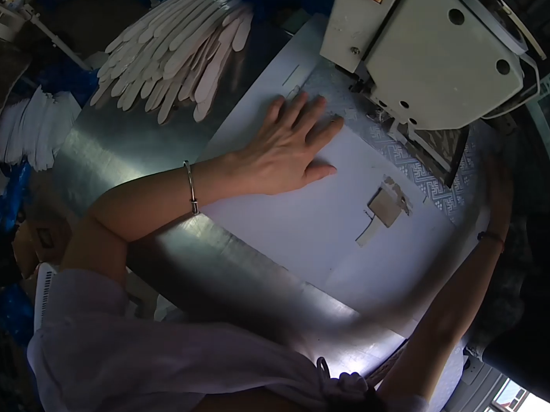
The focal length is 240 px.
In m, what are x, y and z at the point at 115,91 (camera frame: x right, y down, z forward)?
(-0.269, -0.197, 0.308)

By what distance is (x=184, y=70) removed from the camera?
0.994 ft

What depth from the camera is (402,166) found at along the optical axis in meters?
0.33

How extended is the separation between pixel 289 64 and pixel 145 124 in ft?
0.81

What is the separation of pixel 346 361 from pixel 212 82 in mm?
494

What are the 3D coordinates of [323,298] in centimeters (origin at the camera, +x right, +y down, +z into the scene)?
(7.1, 13.3, 32.2)

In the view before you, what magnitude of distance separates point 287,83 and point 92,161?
1.130ft

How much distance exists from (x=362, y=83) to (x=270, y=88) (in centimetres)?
13.7

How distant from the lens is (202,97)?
0.32 meters

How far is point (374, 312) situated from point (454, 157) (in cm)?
28.7

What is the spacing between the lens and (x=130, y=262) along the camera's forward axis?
12.10 inches

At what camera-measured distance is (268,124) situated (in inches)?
11.60

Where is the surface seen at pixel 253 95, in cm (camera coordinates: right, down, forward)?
(-3.0, -16.2, 32.2)

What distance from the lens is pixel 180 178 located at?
0.29 metres

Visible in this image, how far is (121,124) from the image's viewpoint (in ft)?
1.04

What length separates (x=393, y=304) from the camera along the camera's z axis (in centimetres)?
32.9

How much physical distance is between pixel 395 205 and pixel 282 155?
0.19 meters

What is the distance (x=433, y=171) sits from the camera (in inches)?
12.47
